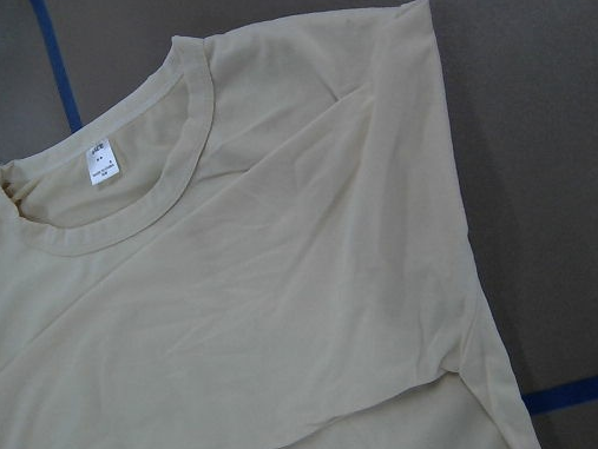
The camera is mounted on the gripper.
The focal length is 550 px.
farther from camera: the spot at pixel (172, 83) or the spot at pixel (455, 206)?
The spot at pixel (172, 83).

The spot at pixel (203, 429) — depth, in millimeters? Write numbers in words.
Three hundred fourteen millimetres.

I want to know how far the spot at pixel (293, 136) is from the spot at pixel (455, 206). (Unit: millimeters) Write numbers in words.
Ninety-six millimetres.

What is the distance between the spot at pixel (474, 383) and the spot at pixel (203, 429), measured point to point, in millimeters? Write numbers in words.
One hundred fifty-five millimetres.

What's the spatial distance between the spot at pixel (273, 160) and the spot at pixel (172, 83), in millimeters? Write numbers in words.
Eighty-four millimetres.

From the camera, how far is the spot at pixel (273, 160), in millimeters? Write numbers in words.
Three hundred two millimetres.

